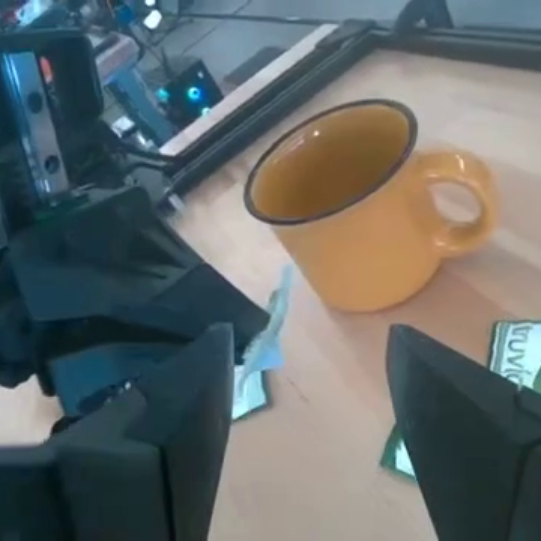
Prompt: To slide the pale green packet near (531, 352) away from the mug near (340, 179), which way should I push it, left or right, from the camera's view?
Response: Right

Prompt: Is it untrue that the pale green packet near (531, 352) is not left of the mug near (340, 179)?
Response: No

